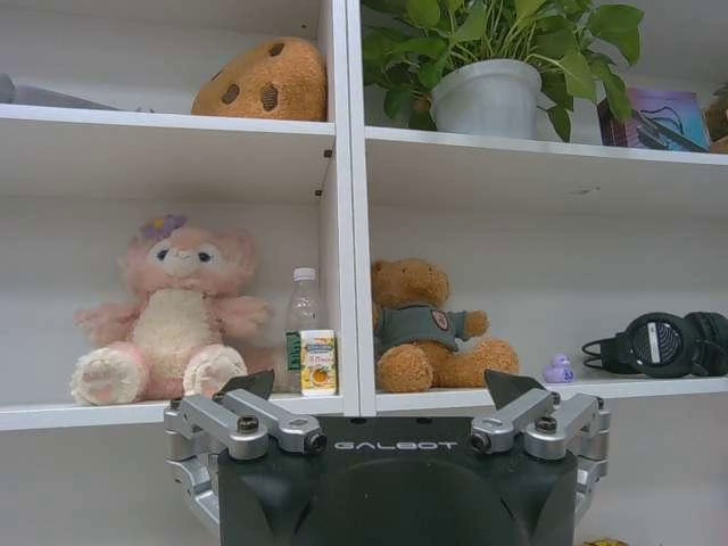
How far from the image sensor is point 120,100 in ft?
2.563

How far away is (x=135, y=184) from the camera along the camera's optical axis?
0.687m

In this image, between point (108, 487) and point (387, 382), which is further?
point (108, 487)

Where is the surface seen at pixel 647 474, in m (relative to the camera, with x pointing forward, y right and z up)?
(0.819, 0.532, -0.368)

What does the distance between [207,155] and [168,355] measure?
0.271 metres

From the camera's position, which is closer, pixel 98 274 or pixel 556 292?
pixel 98 274

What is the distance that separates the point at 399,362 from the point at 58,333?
1.733 ft

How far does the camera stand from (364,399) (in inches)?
20.36

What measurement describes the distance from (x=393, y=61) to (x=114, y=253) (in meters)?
0.563

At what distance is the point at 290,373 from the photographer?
63.6cm

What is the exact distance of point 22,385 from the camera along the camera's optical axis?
25.94 inches

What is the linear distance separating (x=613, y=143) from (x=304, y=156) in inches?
22.11

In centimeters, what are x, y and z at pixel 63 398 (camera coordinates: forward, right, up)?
(66.5, -44.4, -18.4)

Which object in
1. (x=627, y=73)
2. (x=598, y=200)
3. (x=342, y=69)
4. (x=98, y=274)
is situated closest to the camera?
(x=342, y=69)

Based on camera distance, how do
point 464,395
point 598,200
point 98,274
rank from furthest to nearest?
1. point 598,200
2. point 98,274
3. point 464,395

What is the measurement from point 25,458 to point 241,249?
0.433 metres

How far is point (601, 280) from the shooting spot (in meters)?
0.887

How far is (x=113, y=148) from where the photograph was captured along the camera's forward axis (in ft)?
1.903

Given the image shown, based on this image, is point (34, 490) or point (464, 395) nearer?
point (464, 395)

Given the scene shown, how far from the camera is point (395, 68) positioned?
776 mm

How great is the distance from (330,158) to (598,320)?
61.3 cm

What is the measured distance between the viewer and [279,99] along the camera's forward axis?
64.6 cm

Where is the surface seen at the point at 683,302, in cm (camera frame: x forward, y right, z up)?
(91.5, 66.7, -5.4)
